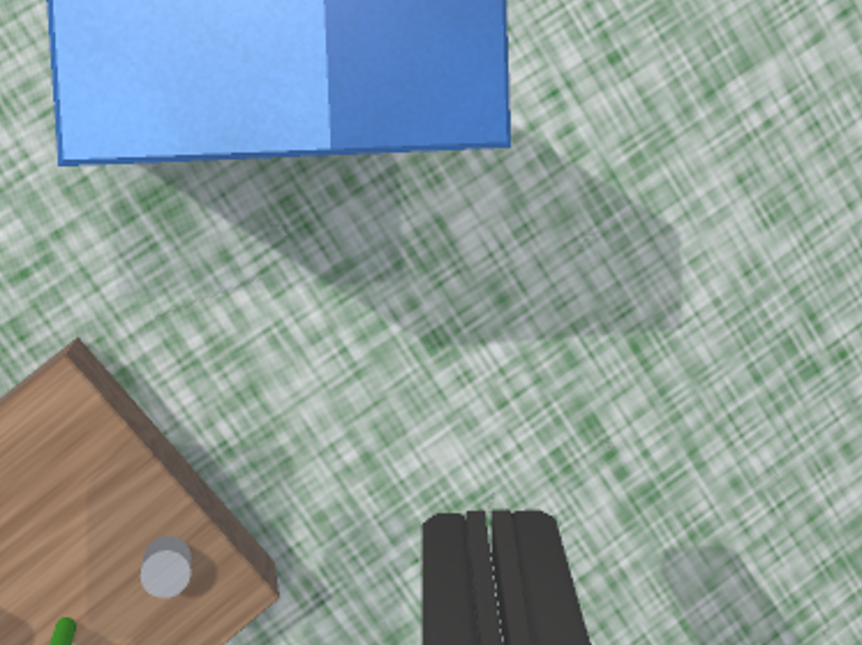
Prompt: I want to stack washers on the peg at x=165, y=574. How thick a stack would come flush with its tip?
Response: 0.8 cm.

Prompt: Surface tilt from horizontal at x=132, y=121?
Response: 0°.

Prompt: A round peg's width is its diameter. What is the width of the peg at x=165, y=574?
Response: 0.9 cm.

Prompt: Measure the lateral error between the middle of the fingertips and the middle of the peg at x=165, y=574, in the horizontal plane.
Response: 5.6 cm.

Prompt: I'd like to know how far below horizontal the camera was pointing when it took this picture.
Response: 75°.

